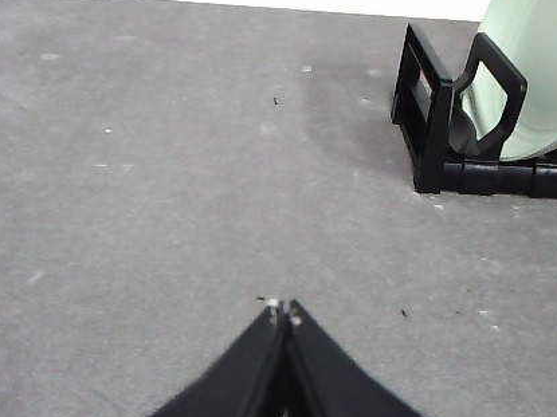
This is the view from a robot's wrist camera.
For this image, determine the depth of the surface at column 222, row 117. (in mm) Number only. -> 479
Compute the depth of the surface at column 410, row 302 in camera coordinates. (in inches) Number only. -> 12.4
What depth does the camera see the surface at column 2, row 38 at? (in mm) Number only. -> 595
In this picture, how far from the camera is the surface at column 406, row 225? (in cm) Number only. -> 37.3
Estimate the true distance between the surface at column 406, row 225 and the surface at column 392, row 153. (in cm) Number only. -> 9.2
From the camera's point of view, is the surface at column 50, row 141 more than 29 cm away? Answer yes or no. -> Yes.
